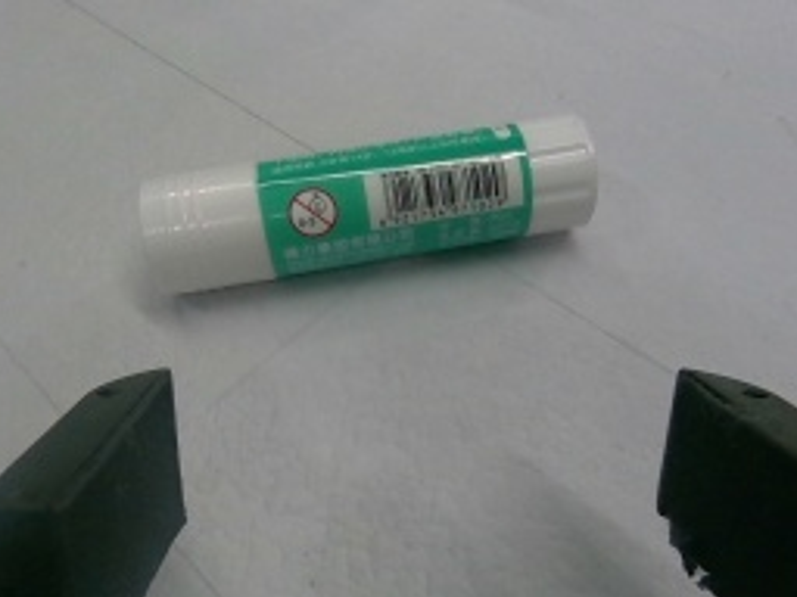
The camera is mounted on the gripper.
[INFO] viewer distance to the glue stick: 0.140 m
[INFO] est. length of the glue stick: 0.095 m
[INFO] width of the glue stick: 0.023 m
